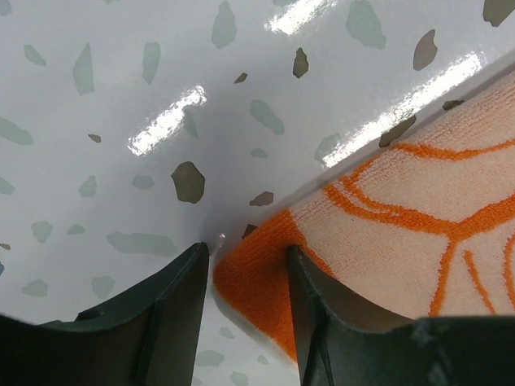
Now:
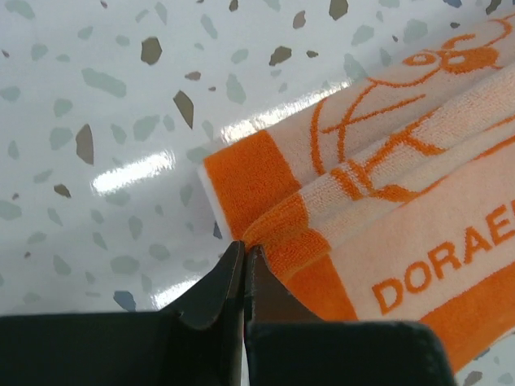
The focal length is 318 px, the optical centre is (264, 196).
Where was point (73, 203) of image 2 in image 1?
hidden
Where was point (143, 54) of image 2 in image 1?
[180, 192]
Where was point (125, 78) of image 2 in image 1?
[168, 231]
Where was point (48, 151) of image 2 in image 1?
hidden
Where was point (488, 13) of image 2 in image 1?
out of view
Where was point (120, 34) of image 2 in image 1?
[137, 174]
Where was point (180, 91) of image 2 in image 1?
[249, 226]
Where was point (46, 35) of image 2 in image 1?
[41, 207]
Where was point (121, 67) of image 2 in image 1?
[157, 219]
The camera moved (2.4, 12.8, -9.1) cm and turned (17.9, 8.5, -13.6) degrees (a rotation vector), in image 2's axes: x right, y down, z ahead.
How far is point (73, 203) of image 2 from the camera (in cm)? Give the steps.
Same point in image 1: hidden, so can't triangulate
Estimated depth ≈ 22.3 cm
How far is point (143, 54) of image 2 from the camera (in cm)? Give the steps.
Same point in image 1: (180, 192)
Lens distortion: small
Corrected for the turn = (180, 192) rotated by (-17.9, -8.5, 13.6) degrees = (114, 268)
Parallax in y = 268 − 54 = 214 px
Pixels from centre = 268 − 196 = 72 px
Depth = (focal length × move down − pixels from centre × move ahead) ÷ parallax = (318 × 12.8 − 72 × (-9.1)) ÷ 214 = (4070.4 − (-655.2)) ÷ 214 = 4725.6 ÷ 214 = 22.1 cm
